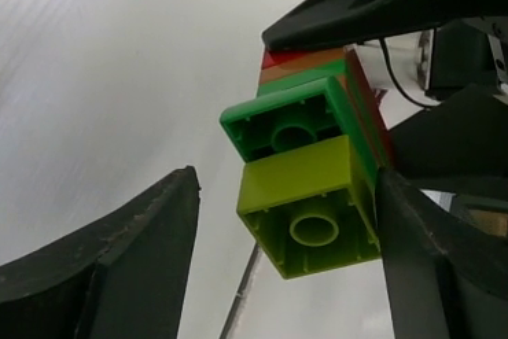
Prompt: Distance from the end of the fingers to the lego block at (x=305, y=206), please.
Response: 0.9 cm

